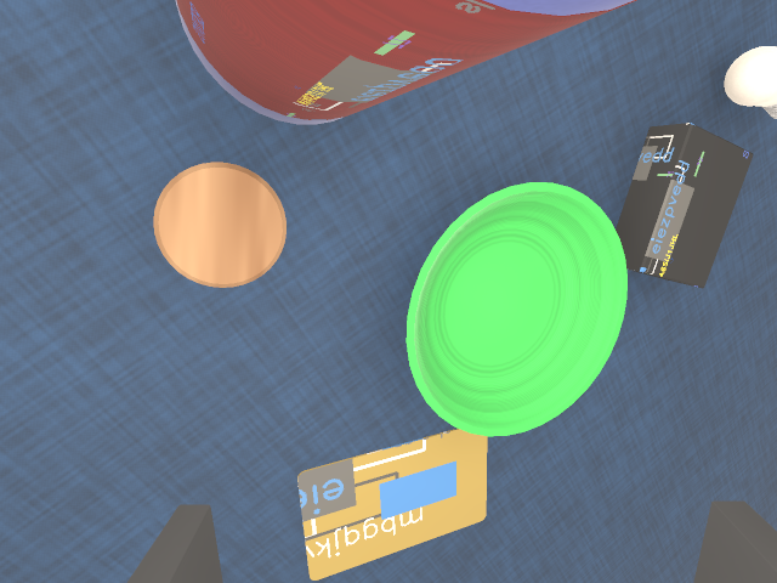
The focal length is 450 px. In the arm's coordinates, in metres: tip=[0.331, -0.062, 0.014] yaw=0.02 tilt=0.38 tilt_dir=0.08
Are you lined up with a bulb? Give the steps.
Bulb: at (754, 79)
Where the gripper would land: (326, 347)
Offset right in the picture ≈ 0.185 m
Offset up in the picture ≈ 0.096 m
Picture right, in the arm's axes = (cos(yaw), sin(yaw)) = (cos(0.02), sin(0.02)) = (1.000, 0.020)
Picture up, in the arm's axes = (-sin(yaw), cos(yaw)) = (-0.020, 1.000)
Move = offset right × picture right + offset up × picture up = 0.185 × (1.000, 0.020) + 0.096 × (-0.020, 1.000) = (0.183, 0.100) m
New position = tip + move = (0.331, -0.062) + (0.183, 0.100) = (0.514, 0.038) m
Distance to move = √(0.183² + 0.100²) = 0.209 m
Lined up (within 0.02 m)? 0.209 ≥ 0.02, so no
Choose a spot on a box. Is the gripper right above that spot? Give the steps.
Box: at (680, 202)
Where the gripper would land: (326, 347)
Offset right in the picture ≈ 0.147 m
Offset up in the picture ≈ 0.047 m
Picture right, in the arm's axes = (cos(yaw), sin(yaw)) = (cos(0.02), sin(0.02)) = (1.000, 0.020)
Picture up, in the arm's axes = (-sin(yaw), cos(yaw)) = (-0.020, 1.000)
Move = offset right × picture right + offset up × picture up = 0.147 × (1.000, 0.020) + 0.047 × (-0.020, 1.000) = (0.146, 0.050) m
New position = tip + move = (0.331, -0.062) + (0.146, 0.050) = (0.477, -0.012) m
Distance to move = √(0.146² + 0.050²) = 0.154 m
Lined up (within 0.02 m)? 0.154 ≥ 0.02, so no
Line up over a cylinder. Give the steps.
Cylinder: at (220, 225)
Where the gripper would land: (326, 347)
Offset right in the picture ≈ -0.032 m
Offset up in the picture ≈ 0.053 m
Picture right, in the arm's axes = (cos(yaw), sin(yaw)) = (cos(0.02), sin(0.02)) = (1.000, 0.020)
Picture up, in the arm's axes = (-sin(yaw), cos(yaw)) = (-0.020, 1.000)
Move = offset right × picture right + offset up × picture up = -0.032 × (1.000, 0.020) + 0.053 × (-0.020, 1.000) = (-0.033, 0.052) m
New position = tip + move = (0.331, -0.062) + (-0.033, 0.052) = (0.298, -0.010) m
Distance to move = √((-0.033)² + 0.052²) = 0.062 m
Already lined up (within 0.02 m)? 0.062 ≥ 0.02, so no
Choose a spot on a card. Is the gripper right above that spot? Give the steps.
Card: at (391, 499)
Where the gripper would land: (326, 347)
Offset right in the picture ≈ 0.024 m
Offset up in the picture ≈ -0.074 m
Picture right, in the arm's axes = (cos(yaw), sin(yaw)) = (cos(0.02), sin(0.02)) = (1.000, 0.020)
Picture up, in the arm's axes = (-sin(yaw), cos(yaw)) = (-0.020, 1.000)
Move = offset right × picture right + offset up × picture up = 0.024 × (1.000, 0.020) + (-0.074) × (-0.020, 1.000) = (0.025, -0.074) m
New position = tip + move = (0.331, -0.062) + (0.025, -0.074) = (0.356, -0.136) m
Distance to move = √(0.025² + (-0.074)²) = 0.078 m
Lined up (within 0.02 m)? 0.078 ≥ 0.02, so no
